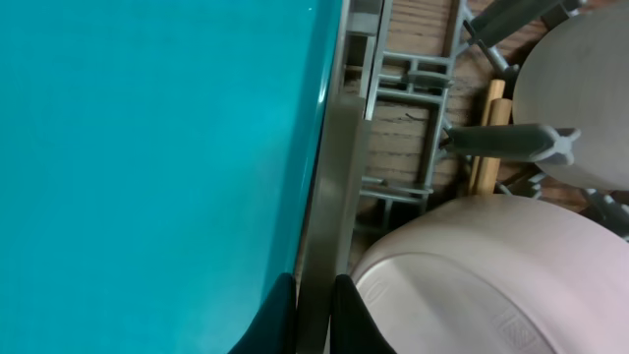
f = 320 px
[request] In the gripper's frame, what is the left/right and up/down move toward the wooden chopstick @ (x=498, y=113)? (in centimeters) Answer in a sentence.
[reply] The gripper should go 8.7 centimeters to the right and 3.6 centimeters up.
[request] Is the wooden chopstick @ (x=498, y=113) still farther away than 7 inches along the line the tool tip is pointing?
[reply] nope
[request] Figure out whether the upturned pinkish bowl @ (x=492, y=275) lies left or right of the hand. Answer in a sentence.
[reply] Measured against the claw, the upturned pinkish bowl @ (x=492, y=275) lies right.
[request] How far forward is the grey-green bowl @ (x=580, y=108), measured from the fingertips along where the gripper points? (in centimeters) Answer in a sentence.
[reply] The remaining forward travel before the fingers are even with the grey-green bowl @ (x=580, y=108) is 3.6 centimeters.
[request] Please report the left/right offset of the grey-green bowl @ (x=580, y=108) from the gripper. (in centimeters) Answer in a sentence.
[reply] For the fingers to line up with the grey-green bowl @ (x=580, y=108), the hand should shift 9.1 centimeters to the right.
